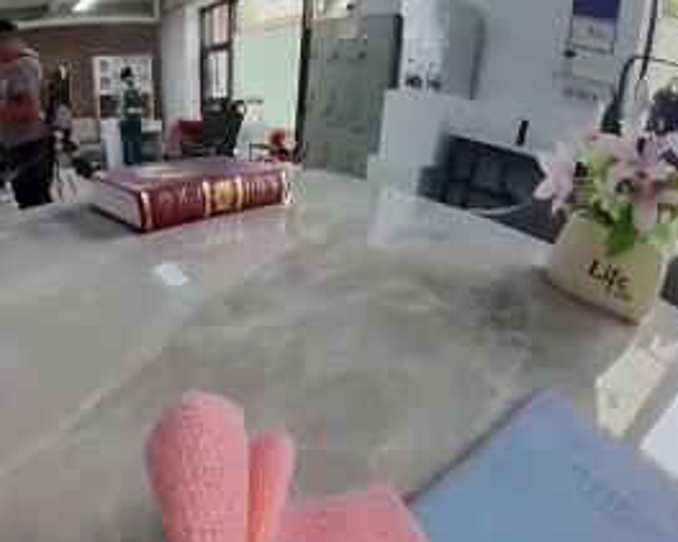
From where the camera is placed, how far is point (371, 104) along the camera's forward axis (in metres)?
3.140

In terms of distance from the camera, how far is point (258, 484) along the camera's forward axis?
0.092m

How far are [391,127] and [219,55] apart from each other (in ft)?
11.256

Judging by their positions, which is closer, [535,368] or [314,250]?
[535,368]

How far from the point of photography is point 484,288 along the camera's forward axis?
0.370 m

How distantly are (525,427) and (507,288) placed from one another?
0.701 ft

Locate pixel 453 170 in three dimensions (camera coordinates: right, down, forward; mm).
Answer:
(835, -737, 2923)

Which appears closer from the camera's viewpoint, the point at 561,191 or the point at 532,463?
the point at 532,463

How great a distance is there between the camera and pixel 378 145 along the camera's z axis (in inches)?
123.84

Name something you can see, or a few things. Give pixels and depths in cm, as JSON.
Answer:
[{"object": "thin blue notebook", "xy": [584, 530], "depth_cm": 13.2}, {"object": "marble table", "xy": [270, 288], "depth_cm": 30.4}, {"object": "pink cloth", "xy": [199, 484], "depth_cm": 7.9}]

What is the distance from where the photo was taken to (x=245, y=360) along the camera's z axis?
21.3 cm

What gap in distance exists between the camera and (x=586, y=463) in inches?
6.64

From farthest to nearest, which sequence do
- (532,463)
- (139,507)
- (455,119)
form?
(455,119), (532,463), (139,507)

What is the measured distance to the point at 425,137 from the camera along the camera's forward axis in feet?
9.097

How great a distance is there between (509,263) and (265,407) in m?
0.367

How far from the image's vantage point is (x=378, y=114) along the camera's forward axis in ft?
10.221

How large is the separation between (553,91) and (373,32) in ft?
4.527

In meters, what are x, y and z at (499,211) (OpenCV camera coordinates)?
(0.465, -0.179, 1.153)
